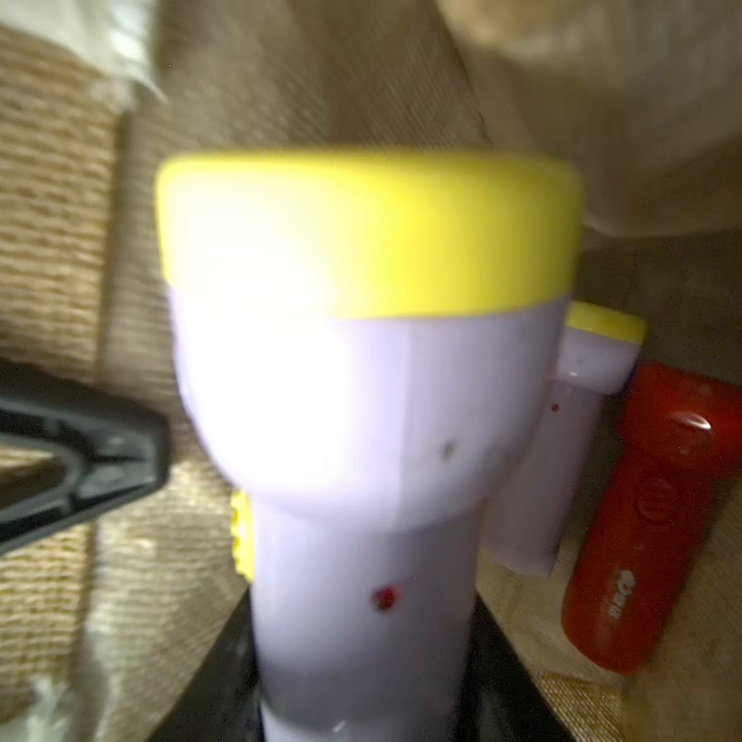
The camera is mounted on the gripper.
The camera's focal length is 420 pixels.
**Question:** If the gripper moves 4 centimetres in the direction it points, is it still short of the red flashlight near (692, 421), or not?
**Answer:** yes

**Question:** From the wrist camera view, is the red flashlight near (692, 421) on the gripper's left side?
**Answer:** no

